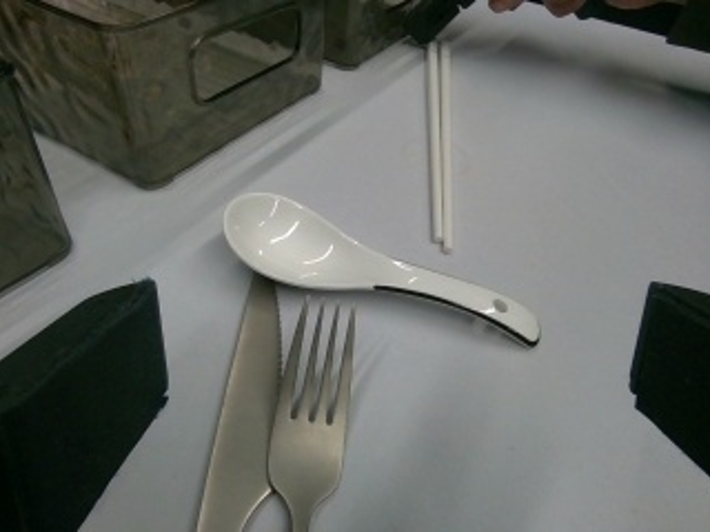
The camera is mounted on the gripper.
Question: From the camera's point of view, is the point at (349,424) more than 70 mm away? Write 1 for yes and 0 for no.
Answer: 1

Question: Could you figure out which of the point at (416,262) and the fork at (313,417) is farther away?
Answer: the point at (416,262)

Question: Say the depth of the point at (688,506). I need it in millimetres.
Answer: ~155 mm

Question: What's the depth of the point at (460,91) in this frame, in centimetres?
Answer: ~34.4 cm

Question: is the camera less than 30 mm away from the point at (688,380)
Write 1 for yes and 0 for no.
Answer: 0

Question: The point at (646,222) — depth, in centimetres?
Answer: ~26.1 cm

